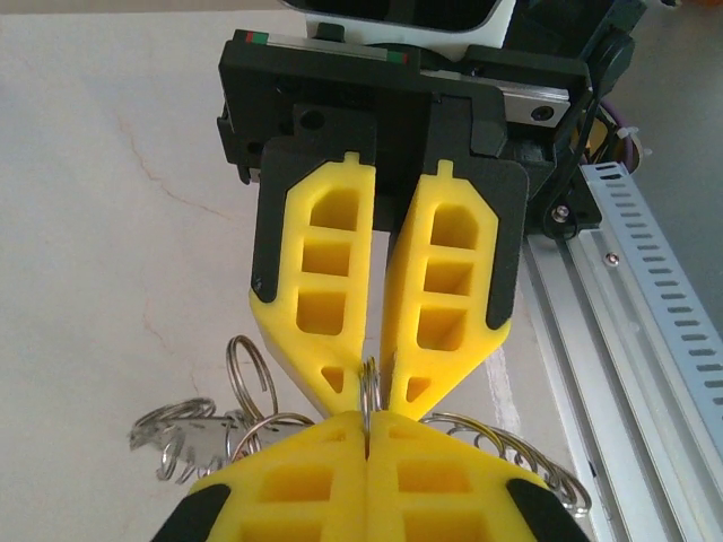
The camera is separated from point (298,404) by 0.27 m.
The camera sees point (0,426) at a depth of 0.26 m.
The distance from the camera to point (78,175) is 0.37 m.
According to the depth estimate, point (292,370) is 0.10 m from the camera.
